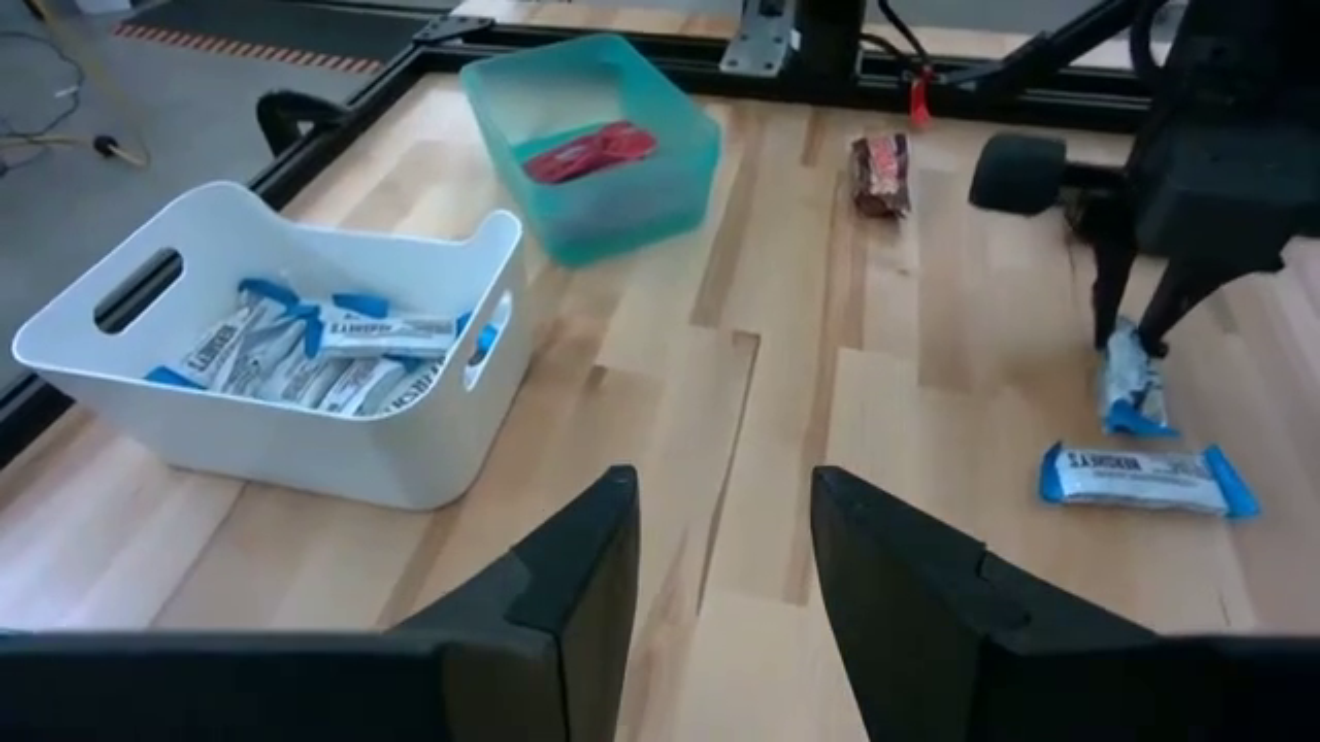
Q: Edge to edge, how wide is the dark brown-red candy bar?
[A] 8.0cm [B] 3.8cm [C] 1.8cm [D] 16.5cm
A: [B] 3.8cm
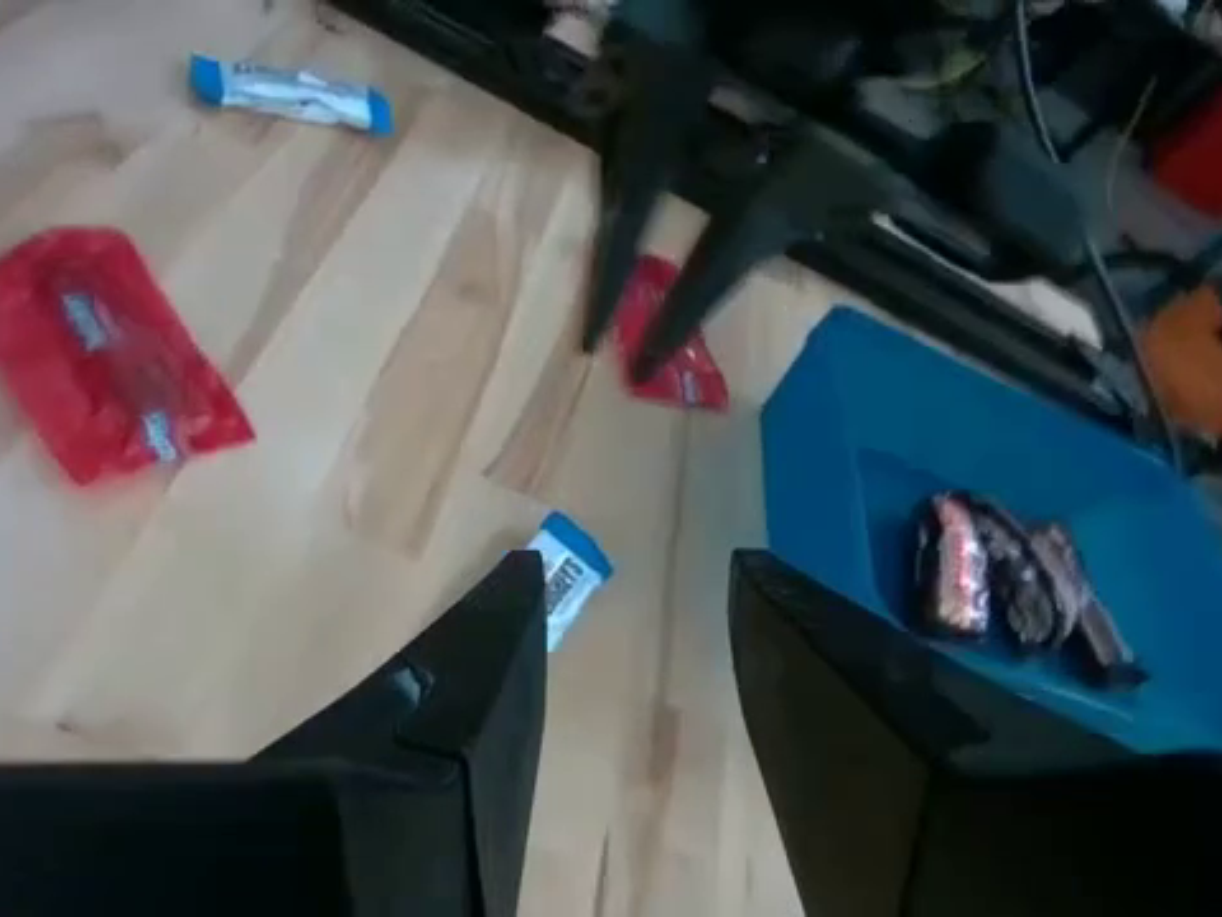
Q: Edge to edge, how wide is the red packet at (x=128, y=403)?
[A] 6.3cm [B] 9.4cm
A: [A] 6.3cm
